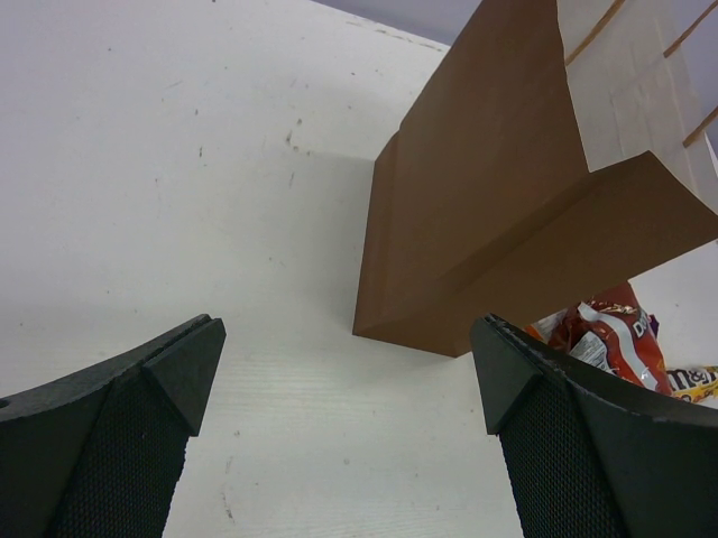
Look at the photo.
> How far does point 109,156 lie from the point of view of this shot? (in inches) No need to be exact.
15 inches
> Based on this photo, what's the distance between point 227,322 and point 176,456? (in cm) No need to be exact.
27 centimetres
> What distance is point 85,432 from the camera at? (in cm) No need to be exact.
8 centimetres
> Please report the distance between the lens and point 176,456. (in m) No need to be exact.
0.12 metres
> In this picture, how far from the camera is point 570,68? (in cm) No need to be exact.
21 centimetres
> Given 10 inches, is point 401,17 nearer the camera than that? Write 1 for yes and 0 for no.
0
